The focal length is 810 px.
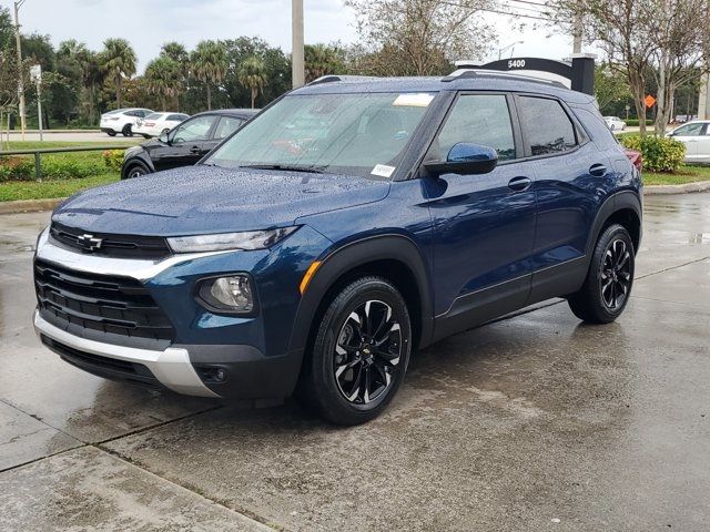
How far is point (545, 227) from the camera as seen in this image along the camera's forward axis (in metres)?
5.30

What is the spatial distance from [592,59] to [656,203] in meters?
3.54

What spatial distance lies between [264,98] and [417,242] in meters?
66.6

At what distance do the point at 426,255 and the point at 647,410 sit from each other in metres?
1.53

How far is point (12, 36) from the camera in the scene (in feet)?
193

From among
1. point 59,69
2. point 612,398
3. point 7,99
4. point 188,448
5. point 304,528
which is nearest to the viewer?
point 304,528

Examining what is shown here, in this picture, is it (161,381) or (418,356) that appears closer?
(161,381)

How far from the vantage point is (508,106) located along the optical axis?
17.4ft

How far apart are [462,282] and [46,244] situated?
2.29m

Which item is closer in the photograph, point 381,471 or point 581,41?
point 381,471

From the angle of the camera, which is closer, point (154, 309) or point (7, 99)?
point (154, 309)

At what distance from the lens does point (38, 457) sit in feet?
12.7

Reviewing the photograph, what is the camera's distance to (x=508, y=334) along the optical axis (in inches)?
243

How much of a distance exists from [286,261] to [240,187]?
2.26 ft

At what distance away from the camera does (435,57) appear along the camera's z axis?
2295cm

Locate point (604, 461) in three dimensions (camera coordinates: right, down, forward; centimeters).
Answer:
(119, 93, 387)

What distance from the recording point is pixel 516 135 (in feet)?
17.3

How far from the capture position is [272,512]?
11.0 ft

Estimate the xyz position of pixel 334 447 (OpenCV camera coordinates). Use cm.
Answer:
(-10, 89, 400)

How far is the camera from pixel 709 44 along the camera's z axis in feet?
71.4

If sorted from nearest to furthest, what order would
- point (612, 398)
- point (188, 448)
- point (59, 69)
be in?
point (188, 448) < point (612, 398) < point (59, 69)

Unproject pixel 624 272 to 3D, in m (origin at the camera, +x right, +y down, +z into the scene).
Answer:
(2.14, 0.05, 6.44)

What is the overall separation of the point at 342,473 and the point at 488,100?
104 inches
